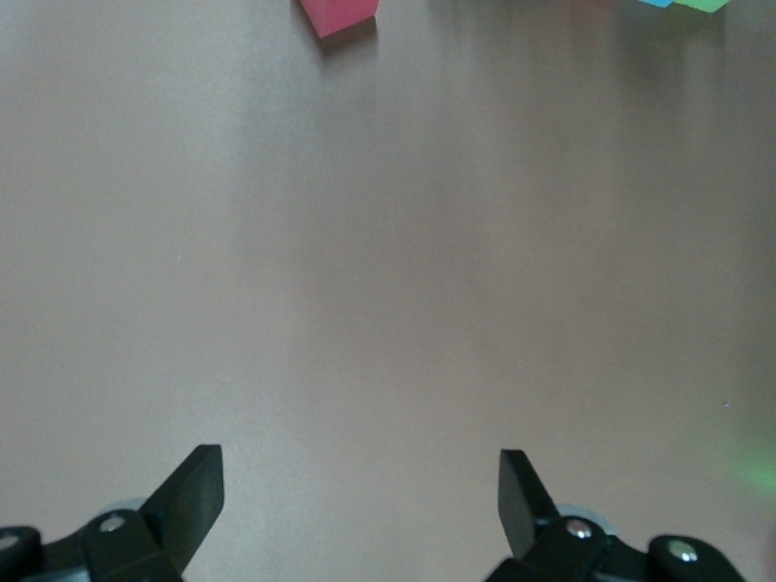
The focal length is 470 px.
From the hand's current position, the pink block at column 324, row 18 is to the left.
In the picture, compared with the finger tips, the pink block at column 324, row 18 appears higher.
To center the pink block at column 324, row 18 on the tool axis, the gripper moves 0.05m left and 0.28m up.
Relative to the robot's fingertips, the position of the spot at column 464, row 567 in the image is lower.
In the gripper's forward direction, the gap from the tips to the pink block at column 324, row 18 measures 0.27m.
